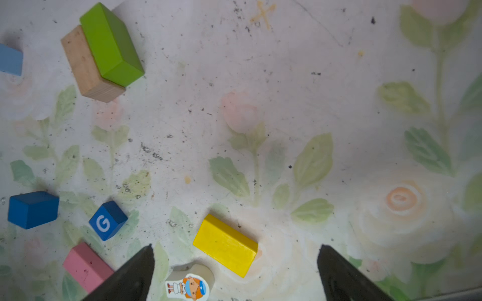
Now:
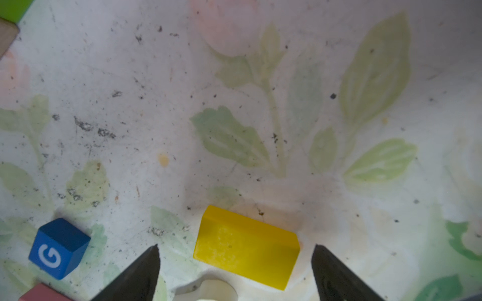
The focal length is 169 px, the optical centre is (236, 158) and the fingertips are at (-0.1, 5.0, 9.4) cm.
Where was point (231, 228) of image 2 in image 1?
[219, 231]
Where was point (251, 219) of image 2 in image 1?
[232, 228]
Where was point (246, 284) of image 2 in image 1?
[221, 272]
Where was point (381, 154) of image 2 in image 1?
[314, 206]
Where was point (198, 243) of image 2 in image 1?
[197, 236]
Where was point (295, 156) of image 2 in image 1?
[265, 195]
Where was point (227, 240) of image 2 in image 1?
[215, 237]
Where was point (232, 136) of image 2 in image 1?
[230, 175]
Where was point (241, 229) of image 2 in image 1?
[224, 232]
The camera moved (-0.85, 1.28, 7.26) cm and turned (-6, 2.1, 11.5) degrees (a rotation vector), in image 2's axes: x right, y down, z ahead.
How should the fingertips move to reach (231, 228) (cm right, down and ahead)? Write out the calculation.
Same point in image 1: (219, 231)
Lens distortion: small, but non-square pixels can throw off triangulation
Depth ~ 10.1 cm
Right of the camera ~ -0.3 cm
Down from the camera ~ 3.9 cm
Offset = (right, down, depth) - fingertips = (-0.3, 3.9, 10.1) - (-0.1, 5.0, 9.4) = (-0.2, -1.1, 0.7) cm
If I closed now, would that point be between the fingertips? maybe
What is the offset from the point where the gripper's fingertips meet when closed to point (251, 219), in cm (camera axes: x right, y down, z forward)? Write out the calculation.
Same point in image 1: (232, 228)
Lens distortion: small, but non-square pixels can throw off triangulation
Depth ~ 11.1 cm
Right of the camera ~ 1.0 cm
Down from the camera ~ 3.7 cm
Offset = (right, down, depth) - fingertips = (1.0, 3.7, 11.1) - (-0.1, 5.0, 9.4) = (1.1, -1.3, 1.7) cm
If I closed now, would that point be between the fingertips? no
